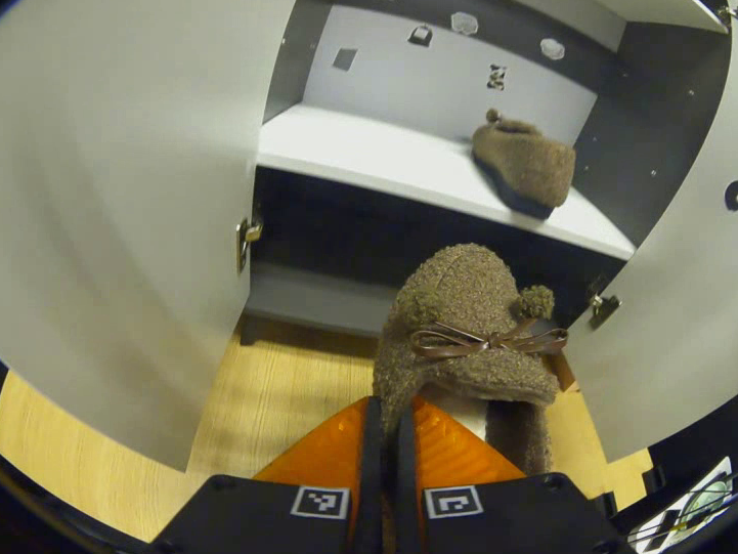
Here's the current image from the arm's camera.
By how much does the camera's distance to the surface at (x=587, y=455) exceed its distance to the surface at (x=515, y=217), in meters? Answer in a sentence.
Along the optical axis, the surface at (x=587, y=455) is offset behind the surface at (x=515, y=217) by 0.131 meters.
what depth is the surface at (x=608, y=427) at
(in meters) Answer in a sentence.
Looking through the camera, the surface at (x=608, y=427) is about 0.322 meters away.
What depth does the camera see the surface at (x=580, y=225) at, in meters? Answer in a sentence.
The camera is separated from the surface at (x=580, y=225) by 0.339 meters.
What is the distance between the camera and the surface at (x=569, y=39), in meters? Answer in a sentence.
The z-distance from the camera to the surface at (x=569, y=39) is 0.332 meters.
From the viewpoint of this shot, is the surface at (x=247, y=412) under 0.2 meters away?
Nope
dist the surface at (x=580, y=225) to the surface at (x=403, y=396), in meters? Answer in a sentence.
The surface at (x=580, y=225) and the surface at (x=403, y=396) are 0.347 meters apart.
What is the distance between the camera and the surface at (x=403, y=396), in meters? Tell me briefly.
The surface at (x=403, y=396) sits 0.130 meters from the camera.
